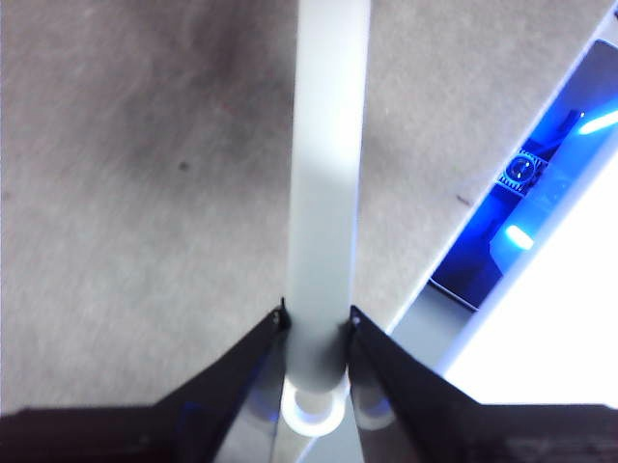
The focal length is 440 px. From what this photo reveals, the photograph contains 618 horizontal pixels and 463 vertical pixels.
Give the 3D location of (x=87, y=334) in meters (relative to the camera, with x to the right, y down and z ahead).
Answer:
(-0.149, 0.066, 0.287)

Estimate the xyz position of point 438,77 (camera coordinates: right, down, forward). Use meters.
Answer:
(0.063, -0.080, 0.226)

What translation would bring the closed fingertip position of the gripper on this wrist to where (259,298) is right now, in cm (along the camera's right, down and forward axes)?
(-3.4, 1.3, 13.1)

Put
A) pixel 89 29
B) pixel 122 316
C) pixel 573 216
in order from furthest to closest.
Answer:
pixel 122 316
pixel 89 29
pixel 573 216

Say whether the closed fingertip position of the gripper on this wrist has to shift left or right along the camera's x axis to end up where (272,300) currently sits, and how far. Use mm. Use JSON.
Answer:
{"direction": "left", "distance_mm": 26}

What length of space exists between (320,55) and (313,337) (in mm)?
71

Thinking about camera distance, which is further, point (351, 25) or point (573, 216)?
point (573, 216)

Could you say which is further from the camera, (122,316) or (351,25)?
(122,316)

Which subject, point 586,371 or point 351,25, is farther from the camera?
point 586,371

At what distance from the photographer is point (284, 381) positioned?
12.3 centimetres

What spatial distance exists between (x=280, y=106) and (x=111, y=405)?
0.734 ft

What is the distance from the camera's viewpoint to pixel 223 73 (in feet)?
0.80

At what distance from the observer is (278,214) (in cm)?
25.3

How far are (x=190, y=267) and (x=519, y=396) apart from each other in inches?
8.18

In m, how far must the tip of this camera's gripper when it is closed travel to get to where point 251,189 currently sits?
0.14

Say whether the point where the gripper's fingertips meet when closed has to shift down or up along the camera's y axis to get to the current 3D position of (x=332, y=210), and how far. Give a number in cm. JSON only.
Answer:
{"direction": "up", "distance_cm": 3.2}

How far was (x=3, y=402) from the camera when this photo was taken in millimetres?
308

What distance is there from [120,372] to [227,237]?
0.12 m

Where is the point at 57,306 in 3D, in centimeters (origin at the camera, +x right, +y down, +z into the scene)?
(-16.9, 4.8, 28.8)

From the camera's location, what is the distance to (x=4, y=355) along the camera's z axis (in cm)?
30.2

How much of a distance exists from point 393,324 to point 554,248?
97mm

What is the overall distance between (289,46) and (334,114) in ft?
0.48

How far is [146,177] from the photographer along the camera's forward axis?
0.26 m

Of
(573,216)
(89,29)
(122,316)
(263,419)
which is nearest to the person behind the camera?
(263,419)

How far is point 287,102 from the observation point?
0.791ft

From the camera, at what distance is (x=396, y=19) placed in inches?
8.86

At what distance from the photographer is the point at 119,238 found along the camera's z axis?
272 mm
